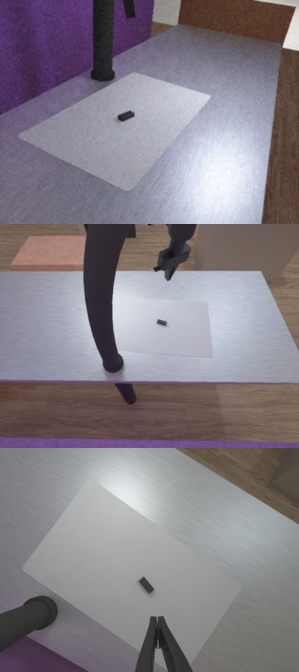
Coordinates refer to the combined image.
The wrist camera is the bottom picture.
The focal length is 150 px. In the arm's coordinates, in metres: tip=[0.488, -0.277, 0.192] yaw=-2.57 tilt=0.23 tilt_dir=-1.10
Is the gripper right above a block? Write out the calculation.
Block: at (146, 584)
Where the gripper would land: (148, 587)
Gap right in the picture ≈ -0.006 m
Gap up in the picture ≈ 0.007 m
Picture right, in the arm's axes = (cos(yaw), sin(yaw)) = (cos(-2.57), sin(-2.57)) = (-0.841, -0.541)
Picture up, in the arm's axes = (-sin(yaw), cos(yaw)) = (0.541, -0.841)
Move = gap right × picture right + gap up × picture up = -0.006 × (-0.841, -0.541) + 0.007 × (0.541, -0.841) = (0.009, -0.003) m
Target = tip + move = (0.488, -0.277) + (0.009, -0.003) = (0.497, -0.280) m
Distance to move = √(0.009² + (-0.003)²) = 0.009 m
Lined up (within 0.02 m)? 0.009 < 0.02, so yes
